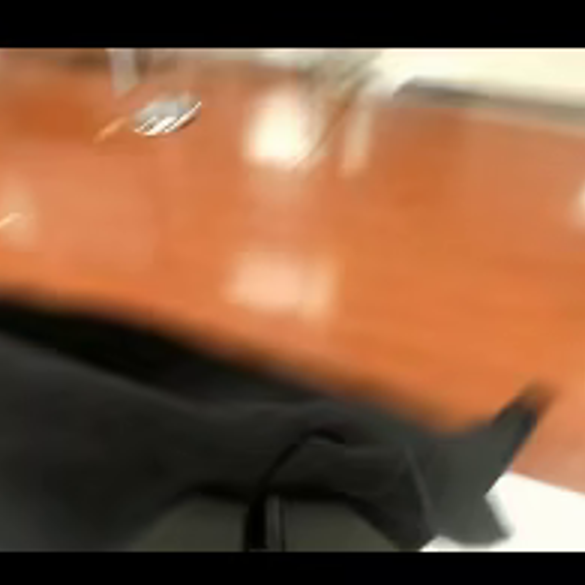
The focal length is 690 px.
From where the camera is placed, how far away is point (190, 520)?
13.9 centimetres

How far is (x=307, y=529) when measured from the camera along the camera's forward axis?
0.454 ft

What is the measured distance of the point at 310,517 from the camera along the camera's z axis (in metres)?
0.14

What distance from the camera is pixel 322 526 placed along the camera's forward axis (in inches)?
5.48

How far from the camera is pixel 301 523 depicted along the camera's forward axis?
14.1 cm
